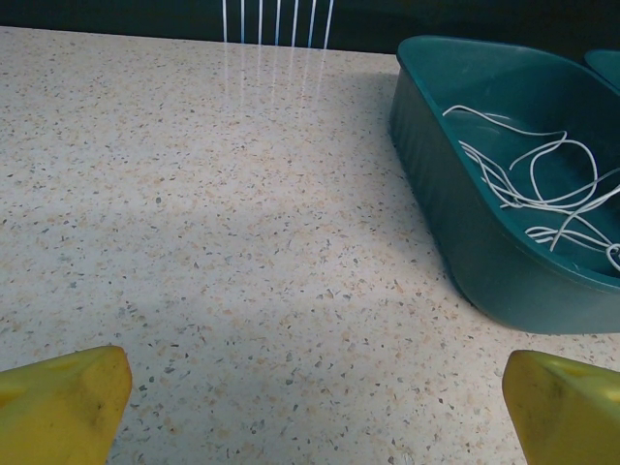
Right now, the teal bin near (x=436, y=194) is 16.2 centimeters from the gripper tips.
